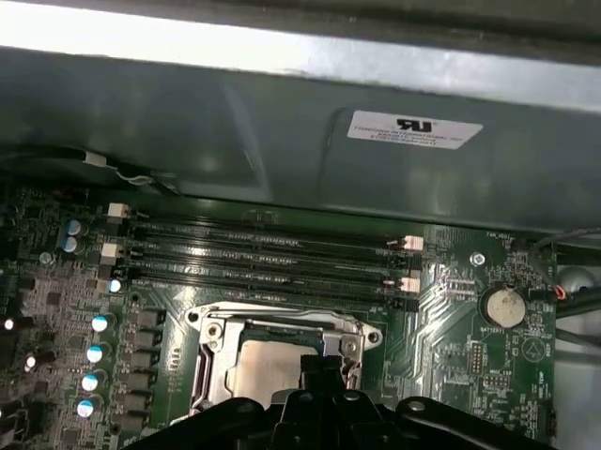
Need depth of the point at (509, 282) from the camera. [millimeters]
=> 197 millimeters
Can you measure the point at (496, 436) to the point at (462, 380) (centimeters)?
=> 10.7 centimeters
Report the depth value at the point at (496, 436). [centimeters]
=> 9.3 centimeters
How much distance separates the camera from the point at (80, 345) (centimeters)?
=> 19.0 centimeters
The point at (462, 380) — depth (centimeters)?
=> 19.1 centimeters
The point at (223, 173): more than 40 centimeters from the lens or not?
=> no
